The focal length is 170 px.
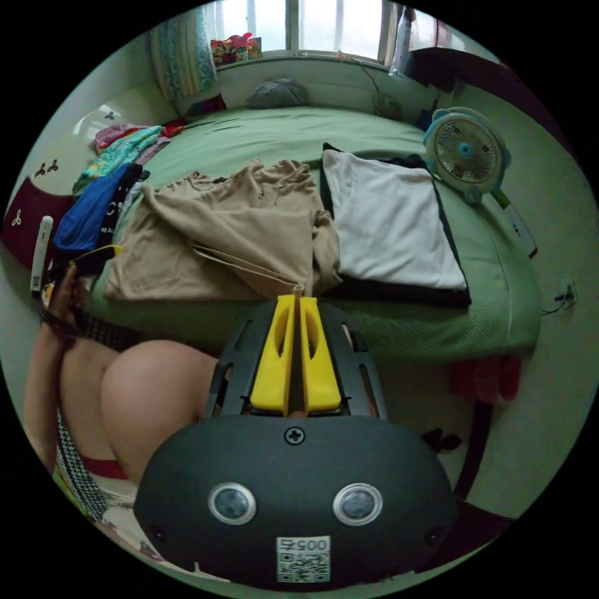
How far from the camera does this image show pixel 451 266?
0.247m

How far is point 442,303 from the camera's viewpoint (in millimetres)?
240

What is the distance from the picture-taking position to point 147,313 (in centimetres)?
26.7

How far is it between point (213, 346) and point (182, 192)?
0.411m

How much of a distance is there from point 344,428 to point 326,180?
40.2 centimetres

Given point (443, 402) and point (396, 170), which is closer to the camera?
point (396, 170)

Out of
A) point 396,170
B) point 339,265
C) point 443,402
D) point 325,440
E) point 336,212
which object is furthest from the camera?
point 443,402

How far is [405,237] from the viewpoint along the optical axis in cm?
25.1

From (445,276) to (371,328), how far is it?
6.43 inches

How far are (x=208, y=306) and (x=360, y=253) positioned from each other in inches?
9.84

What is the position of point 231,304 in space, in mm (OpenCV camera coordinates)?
(-109, -1, 258)

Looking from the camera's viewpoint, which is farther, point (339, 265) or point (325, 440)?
point (339, 265)

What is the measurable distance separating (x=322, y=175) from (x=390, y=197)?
156 millimetres

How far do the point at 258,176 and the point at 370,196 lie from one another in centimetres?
25.1

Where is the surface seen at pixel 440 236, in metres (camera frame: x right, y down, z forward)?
(0.270, -0.132, 0.259)

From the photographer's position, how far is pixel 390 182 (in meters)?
0.284

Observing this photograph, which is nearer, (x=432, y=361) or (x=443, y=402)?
(x=432, y=361)

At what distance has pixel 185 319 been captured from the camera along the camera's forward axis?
0.872ft

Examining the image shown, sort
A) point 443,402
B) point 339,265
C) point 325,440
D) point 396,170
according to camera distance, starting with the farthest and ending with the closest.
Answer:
point 443,402, point 396,170, point 339,265, point 325,440

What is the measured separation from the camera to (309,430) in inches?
1.81

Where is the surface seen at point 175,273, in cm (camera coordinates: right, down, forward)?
(-23.5, -5.7, 27.0)

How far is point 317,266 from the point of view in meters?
0.232

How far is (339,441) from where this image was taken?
0.043 m
